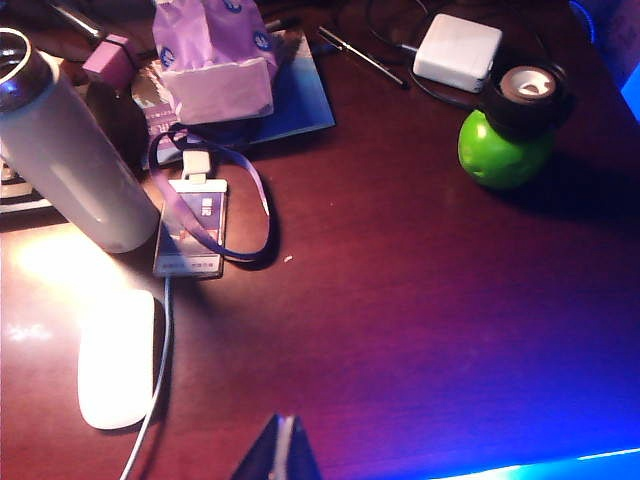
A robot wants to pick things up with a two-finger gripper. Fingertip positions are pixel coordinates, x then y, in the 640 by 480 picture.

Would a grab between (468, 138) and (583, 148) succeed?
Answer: No

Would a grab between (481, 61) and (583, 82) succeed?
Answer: No

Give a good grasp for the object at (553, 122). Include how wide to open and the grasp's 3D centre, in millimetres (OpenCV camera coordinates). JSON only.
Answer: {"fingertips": [[467, 99], [573, 135]], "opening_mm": 90, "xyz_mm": [159, -104, 381]}

